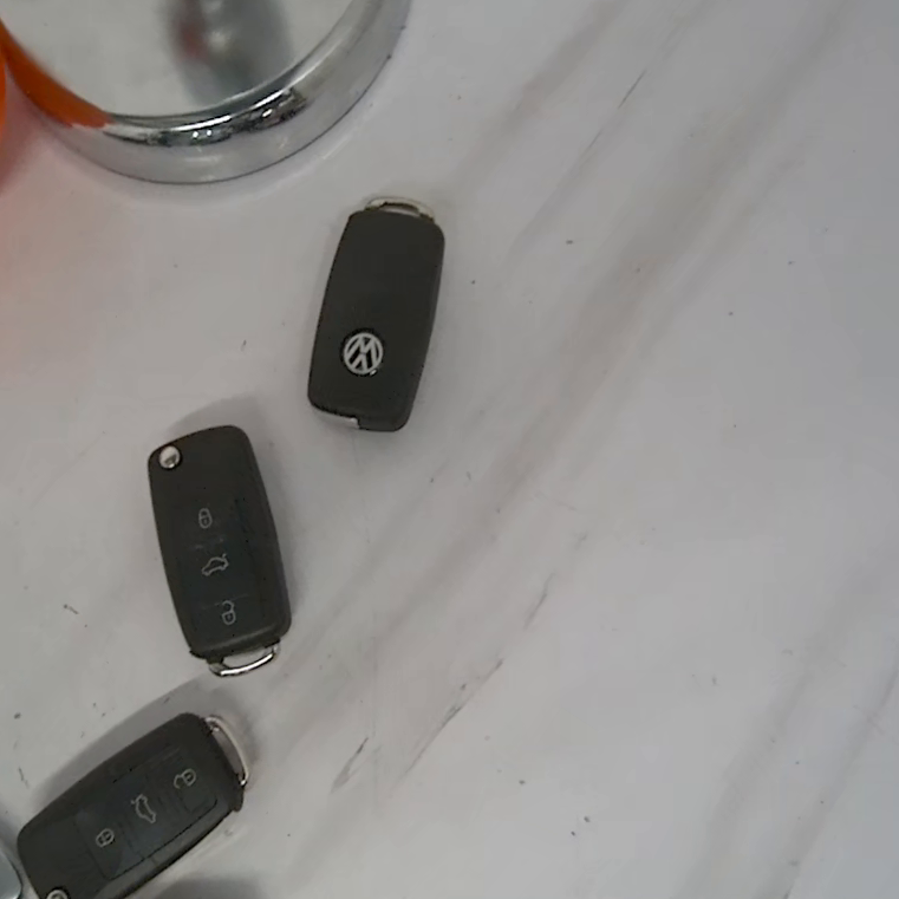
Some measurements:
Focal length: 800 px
(1) how far is it the black three-button flip-key fob at (373, 332) to the car key at (121, 825)
(A) 10 centimetres
(B) 24 centimetres
(C) 15 centimetres
(D) 7 centimetres
Solution: (C)
(2) In the real world, how wide is the car key at (121, 825)?
(A) 1 centimetre
(B) 2 centimetres
(C) 3 centimetres
Solution: (C)
(3) open gripper how much for the black three-button flip-key fob at (373, 332)?
(A) 6 centimetres
(B) 3 centimetres
Solution: (B)
